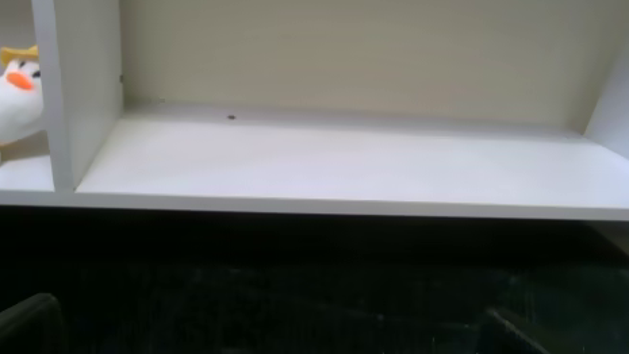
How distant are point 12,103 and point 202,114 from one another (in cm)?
19.1

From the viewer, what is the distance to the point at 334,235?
45.5 cm

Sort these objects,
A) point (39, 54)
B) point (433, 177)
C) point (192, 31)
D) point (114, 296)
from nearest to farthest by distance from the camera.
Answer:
point (39, 54), point (114, 296), point (433, 177), point (192, 31)

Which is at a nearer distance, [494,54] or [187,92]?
[187,92]

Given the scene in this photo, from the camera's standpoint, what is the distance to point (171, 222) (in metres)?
0.44

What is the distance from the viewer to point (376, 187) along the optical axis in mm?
354

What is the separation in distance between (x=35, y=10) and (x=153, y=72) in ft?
0.67

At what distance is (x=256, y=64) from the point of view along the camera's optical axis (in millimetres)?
469

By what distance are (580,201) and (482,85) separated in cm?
19.3

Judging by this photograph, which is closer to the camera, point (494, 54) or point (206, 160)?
point (206, 160)

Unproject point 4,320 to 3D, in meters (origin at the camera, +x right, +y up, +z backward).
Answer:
(-0.057, -0.026, -0.076)

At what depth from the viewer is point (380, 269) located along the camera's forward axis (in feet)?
1.36

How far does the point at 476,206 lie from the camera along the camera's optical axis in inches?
13.94

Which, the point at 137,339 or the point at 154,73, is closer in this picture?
the point at 137,339

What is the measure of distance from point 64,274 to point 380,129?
0.33m

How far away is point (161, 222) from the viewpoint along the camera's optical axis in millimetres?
435

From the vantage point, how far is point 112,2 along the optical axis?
38.7cm

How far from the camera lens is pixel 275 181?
33.7 centimetres

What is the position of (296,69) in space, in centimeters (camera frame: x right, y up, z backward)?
(-2.0, 11.7, -48.0)

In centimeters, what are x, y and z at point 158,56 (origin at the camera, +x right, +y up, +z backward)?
(-16.2, 12.6, -44.6)

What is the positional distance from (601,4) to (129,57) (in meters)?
0.51

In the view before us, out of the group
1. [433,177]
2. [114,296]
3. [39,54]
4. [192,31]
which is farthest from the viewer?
[192,31]

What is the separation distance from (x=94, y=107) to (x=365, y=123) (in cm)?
27.6
